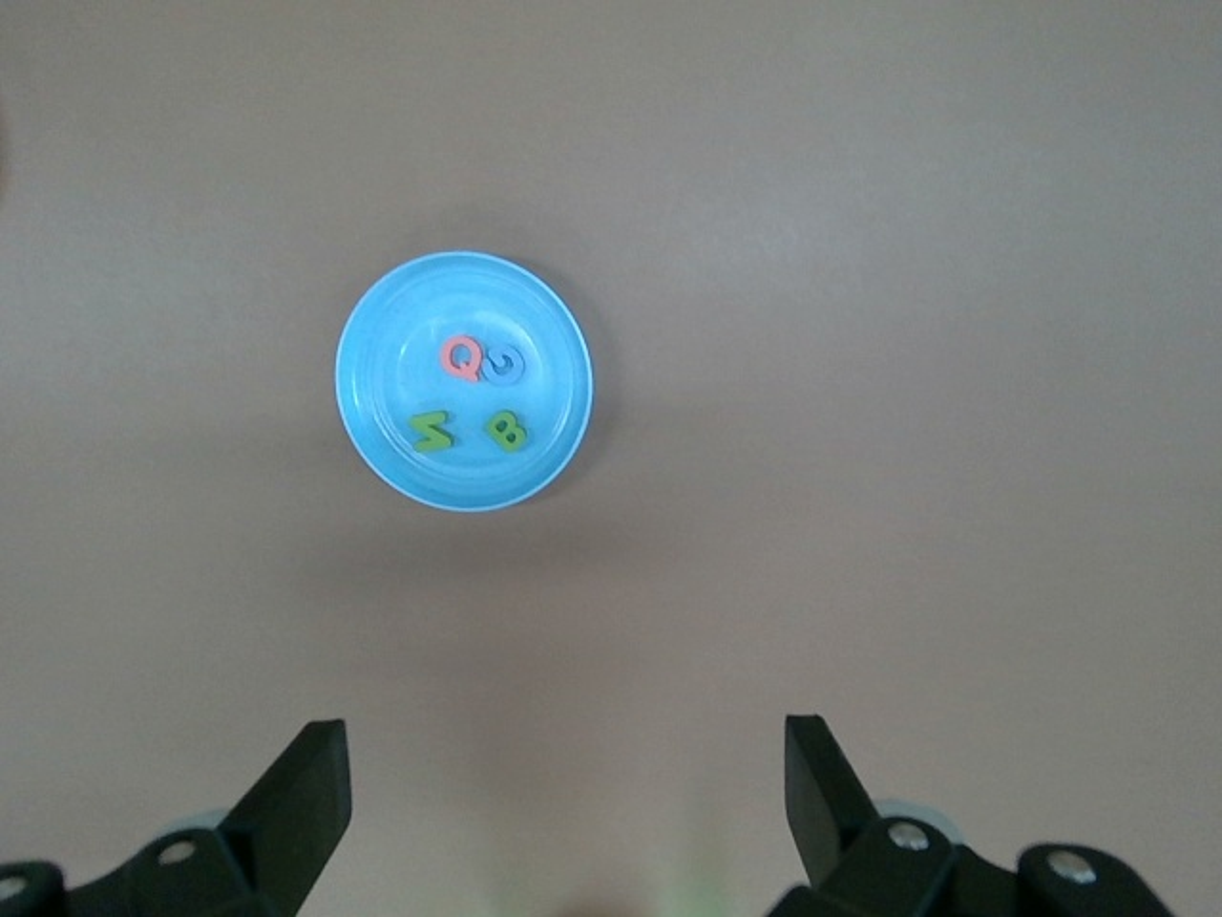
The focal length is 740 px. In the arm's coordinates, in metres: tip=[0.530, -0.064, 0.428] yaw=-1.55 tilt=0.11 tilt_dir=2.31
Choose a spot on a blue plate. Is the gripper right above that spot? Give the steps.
Blue plate: pixel (464, 377)
Where the gripper would land: (640, 436)
Error right in the picture: about -0.136 m
Error up in the picture: about 0.048 m
Picture right, in the arm's axes = (cos(yaw), sin(yaw)) = (cos(-1.55), sin(-1.55)) = (0.021, -1.000)
Picture up, in the arm's axes = (-sin(yaw), cos(yaw)) = (1.000, 0.021)
Move = error right * picture right + error up * picture up = -0.136 * (0.021, -1.000) + 0.048 * (1.000, 0.021) = (0.045, 0.137) m
New position = tip + move = (0.530, -0.064) + (0.045, 0.137) = (0.575, 0.073) m
Distance to move = sqrt(0.045^2 + 0.137^2) = 0.144 m
Lined up (within 0.02 m)? 0.144 >= 0.02, so no
